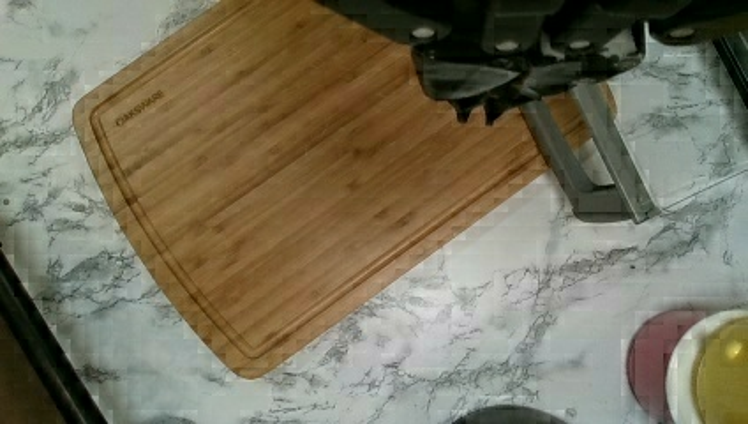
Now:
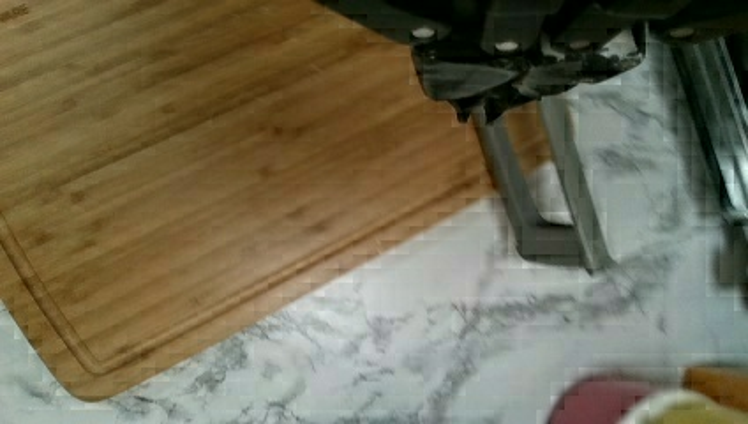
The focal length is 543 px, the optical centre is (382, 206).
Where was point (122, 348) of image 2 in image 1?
[268, 336]
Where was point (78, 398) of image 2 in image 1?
[243, 377]
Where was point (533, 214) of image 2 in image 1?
[585, 183]
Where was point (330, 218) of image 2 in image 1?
[410, 212]
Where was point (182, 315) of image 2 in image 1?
[308, 305]
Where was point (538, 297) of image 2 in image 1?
[603, 252]
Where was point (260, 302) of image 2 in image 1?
[364, 288]
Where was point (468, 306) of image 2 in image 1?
[539, 268]
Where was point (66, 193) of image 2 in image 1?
[210, 226]
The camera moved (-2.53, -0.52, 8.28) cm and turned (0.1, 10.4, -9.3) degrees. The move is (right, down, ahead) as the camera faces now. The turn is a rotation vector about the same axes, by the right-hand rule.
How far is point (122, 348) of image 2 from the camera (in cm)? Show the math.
Match in image 1: (268, 336)
Lens distortion: small
Corrected for the turn = (268, 336) rotated by (-0.1, -10.4, 9.3) degrees = (139, 315)
Parallax in y = 315 - 348 = -33 px
Pixels from centre = 315 - 206 = 109 px
Depth = (focal length * move down - pixels from centre * move ahead) / parallax = (543 * (-0.52) - 109 * 8.28) / (-33) = (-282.36 - 902.52) / (-33) = -1184.88 / (-33) = 35.9 cm
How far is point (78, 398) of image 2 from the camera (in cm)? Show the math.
Match in image 1: (243, 377)
Lens distortion: small
Corrected for the turn = (243, 377) rotated by (-0.1, -10.4, 9.3) degrees = (103, 355)
Parallax in y = 355 - 398 = -43 px
Pixels from centre = 355 - 206 = 149 px
Depth = (focal length * move down - pixels from centre * move ahead) / parallax = (543 * (-0.52) - 149 * 8.28) / (-43) = (-282.36 - 1233.72) / (-43) = -1516.08 / (-43) = 35.3 cm
